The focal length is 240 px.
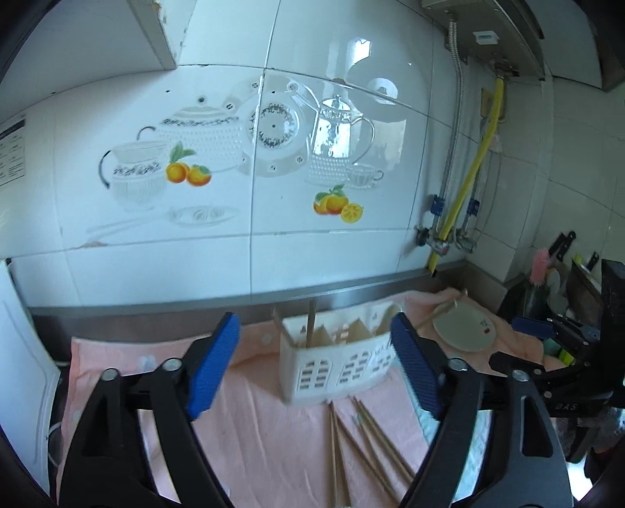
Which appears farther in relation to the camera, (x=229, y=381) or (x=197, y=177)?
(x=229, y=381)

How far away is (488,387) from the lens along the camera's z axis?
0.066 metres

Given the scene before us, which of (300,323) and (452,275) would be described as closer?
(300,323)

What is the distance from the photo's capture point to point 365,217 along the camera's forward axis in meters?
0.434

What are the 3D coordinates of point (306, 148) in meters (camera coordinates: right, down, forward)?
(-0.013, -0.154, 0.333)

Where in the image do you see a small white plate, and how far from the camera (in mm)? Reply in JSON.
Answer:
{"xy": [464, 328], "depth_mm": 512}

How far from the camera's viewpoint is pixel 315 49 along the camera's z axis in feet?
0.867

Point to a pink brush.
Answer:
[543, 266]

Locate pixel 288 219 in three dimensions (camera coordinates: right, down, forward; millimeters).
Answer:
(-41, -51, 373)

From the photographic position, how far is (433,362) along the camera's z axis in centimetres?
7.9

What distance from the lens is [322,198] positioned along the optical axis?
1.251ft

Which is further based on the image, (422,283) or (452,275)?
(452,275)

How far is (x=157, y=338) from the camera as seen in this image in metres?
0.326

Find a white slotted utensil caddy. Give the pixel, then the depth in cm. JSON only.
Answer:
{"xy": [335, 359], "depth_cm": 29.1}

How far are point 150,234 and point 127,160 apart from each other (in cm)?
11.3

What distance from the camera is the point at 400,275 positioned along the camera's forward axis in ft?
1.746

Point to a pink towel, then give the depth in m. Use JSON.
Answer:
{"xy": [254, 430], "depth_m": 0.272}

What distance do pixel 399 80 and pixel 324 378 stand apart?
20.16 inches

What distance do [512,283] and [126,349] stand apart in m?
0.964

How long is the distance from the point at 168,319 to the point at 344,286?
1.069 feet

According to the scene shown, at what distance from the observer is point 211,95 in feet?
0.801
